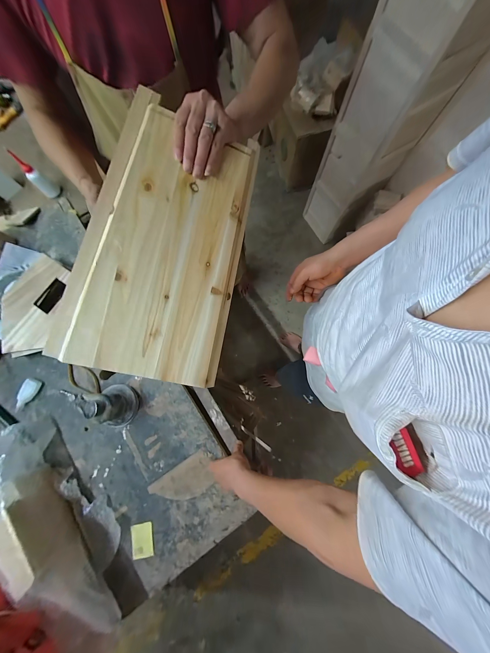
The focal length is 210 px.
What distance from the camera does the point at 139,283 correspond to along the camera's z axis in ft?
1.116

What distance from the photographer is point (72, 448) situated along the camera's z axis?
2.004 ft

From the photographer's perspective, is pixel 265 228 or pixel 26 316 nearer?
pixel 26 316

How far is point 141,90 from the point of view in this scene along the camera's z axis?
0.343 m

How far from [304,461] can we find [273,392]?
44.3 cm

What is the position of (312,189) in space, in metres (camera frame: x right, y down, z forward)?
(0.429, -0.864, 1.345)

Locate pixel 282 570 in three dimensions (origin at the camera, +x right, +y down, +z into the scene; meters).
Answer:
(0.221, 1.445, 1.259)

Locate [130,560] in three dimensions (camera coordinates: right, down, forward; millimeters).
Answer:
(-295, 603, 549)

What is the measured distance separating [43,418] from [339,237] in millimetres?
1703

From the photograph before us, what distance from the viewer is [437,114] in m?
0.833

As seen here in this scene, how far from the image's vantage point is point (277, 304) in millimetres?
1525

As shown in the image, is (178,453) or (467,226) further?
(178,453)

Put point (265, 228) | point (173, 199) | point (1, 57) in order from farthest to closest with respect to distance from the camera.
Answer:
point (265, 228) → point (1, 57) → point (173, 199)

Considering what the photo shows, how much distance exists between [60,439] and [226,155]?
33.16 inches

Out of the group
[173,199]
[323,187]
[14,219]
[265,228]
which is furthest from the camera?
[265,228]

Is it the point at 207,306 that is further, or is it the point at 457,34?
the point at 457,34

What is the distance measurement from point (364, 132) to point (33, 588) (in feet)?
6.008

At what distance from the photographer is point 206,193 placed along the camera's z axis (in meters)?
0.364

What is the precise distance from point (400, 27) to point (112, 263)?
3.795ft

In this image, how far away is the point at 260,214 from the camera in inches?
64.46

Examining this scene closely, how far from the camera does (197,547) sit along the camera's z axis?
55.5 cm

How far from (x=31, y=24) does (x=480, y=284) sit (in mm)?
746

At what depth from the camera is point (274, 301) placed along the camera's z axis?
1543 millimetres
